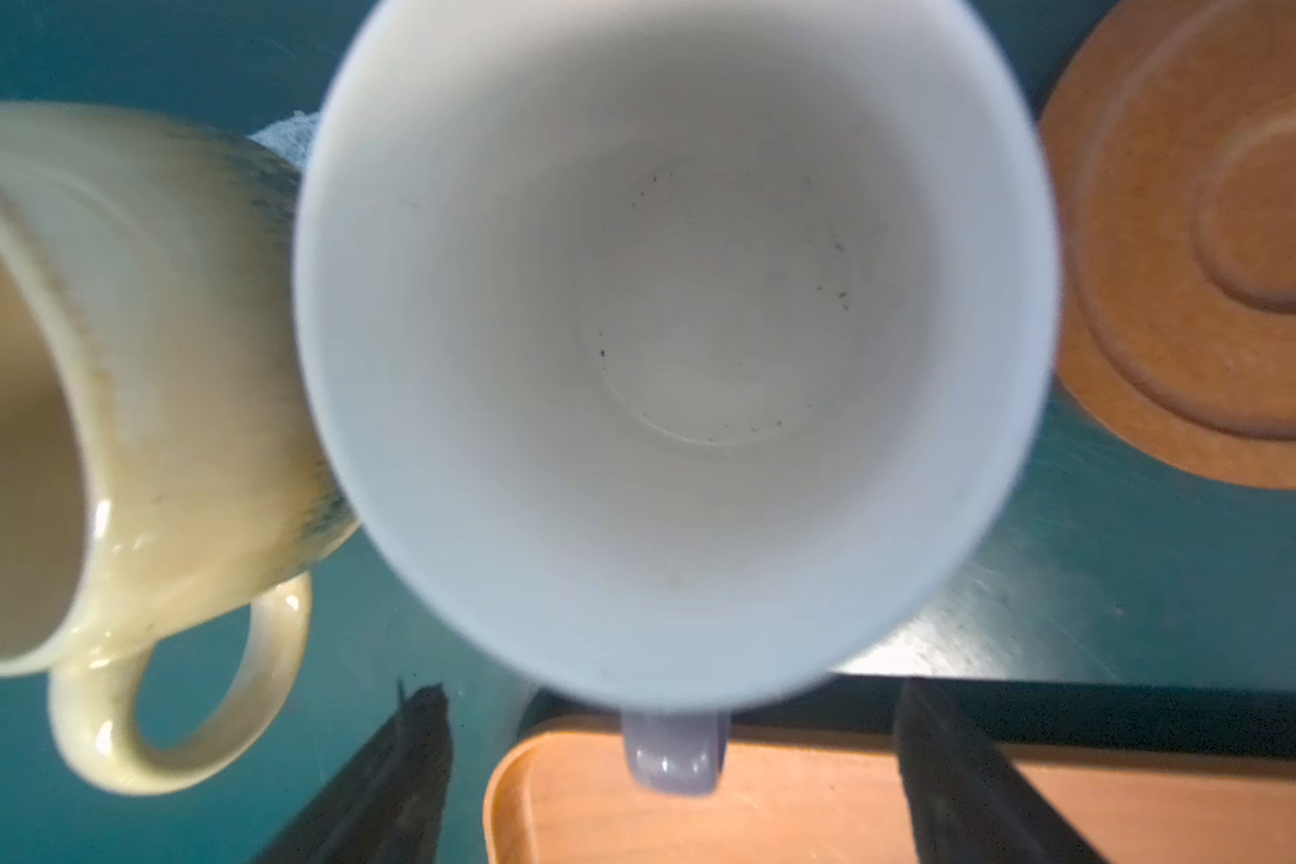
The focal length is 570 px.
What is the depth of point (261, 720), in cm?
14.5
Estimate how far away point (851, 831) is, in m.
0.165
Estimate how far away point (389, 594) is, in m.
0.192
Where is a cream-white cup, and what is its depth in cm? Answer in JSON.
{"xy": [90, 484], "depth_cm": 8.1}
